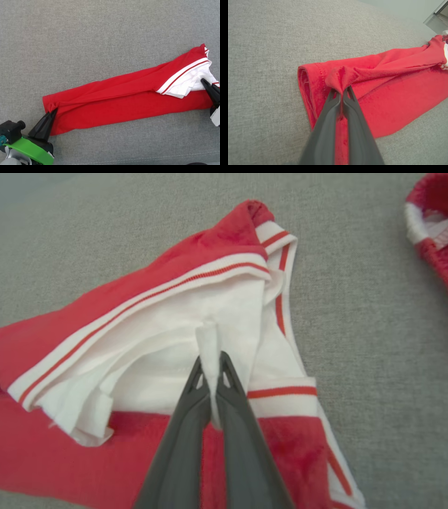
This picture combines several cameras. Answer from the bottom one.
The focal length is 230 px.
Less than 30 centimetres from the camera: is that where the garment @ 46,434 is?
yes

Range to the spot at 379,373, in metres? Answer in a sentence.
The camera sees the spot at 379,373 at a depth of 0.111 metres.

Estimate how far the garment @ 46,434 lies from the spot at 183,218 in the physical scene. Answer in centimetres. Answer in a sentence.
Measured point to point, the spot at 183,218 and the garment @ 46,434 are 18.3 centimetres apart.

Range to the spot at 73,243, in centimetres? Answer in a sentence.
In this image, the depth of the spot at 73,243 is roughly 20.6 centimetres.

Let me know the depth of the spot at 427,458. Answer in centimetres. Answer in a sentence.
The spot at 427,458 has a depth from the camera of 9.6 centimetres.

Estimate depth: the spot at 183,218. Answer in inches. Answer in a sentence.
Measured from the camera, the spot at 183,218 is 7.2 inches away.

